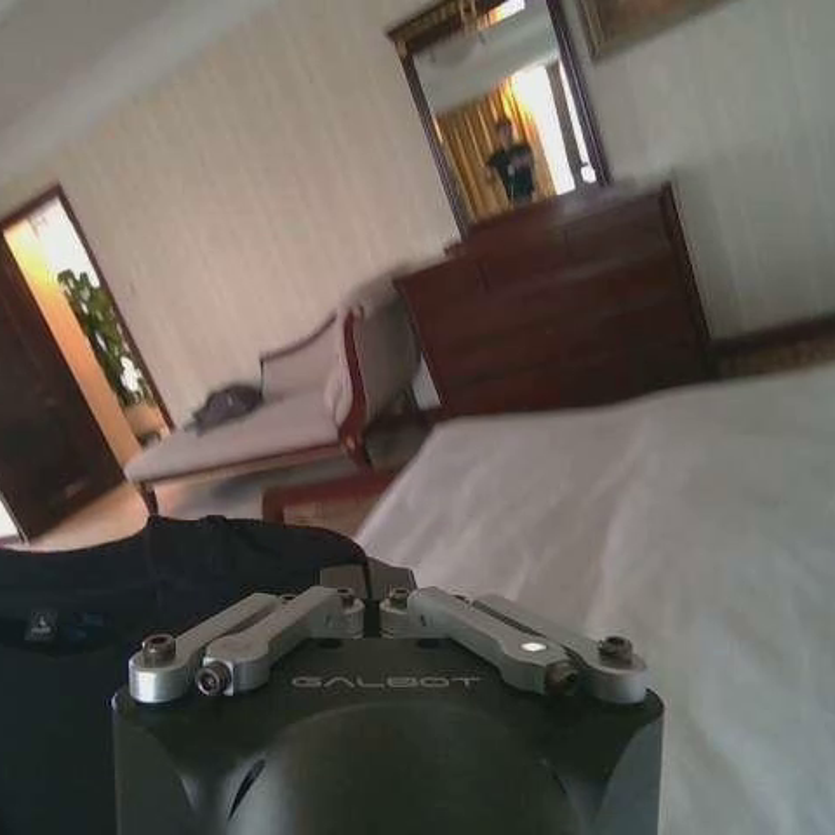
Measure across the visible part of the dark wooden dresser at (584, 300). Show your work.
Physical size ≈ 108.3 cm
Endpoints: (421, 341), (692, 273)
Size in the image = √((692 - 421)² + (341 - 273)²) = 279 px
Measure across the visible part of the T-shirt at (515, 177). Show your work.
Physical size ≈ 21.8 cm
Endpoints: (506, 150), (522, 198)
Size in the image = √((522 - 506)² + (198 - 150)²) = 51 px
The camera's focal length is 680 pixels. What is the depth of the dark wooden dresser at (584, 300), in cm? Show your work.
Distance = focal length × physical size / size in the image = 680 × 108.3 / 279 = 264.0 cm
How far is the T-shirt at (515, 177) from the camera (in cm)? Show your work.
Distance = focal length × physical size / size in the image = 680 × 21.8 / 51 = 290.7 cm
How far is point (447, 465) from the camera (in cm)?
140.5
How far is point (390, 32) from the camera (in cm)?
292.4
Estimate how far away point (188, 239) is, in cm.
392.9
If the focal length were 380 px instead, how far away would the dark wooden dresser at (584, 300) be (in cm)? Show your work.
Distance = focal length × physical size / size in the image = 380 × 108.3 / 279 = 147.5 cm
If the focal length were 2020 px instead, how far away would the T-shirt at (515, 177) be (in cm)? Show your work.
Distance = focal length × physical size / size in the image = 2020 × 21.8 / 51 = 863.5 cm
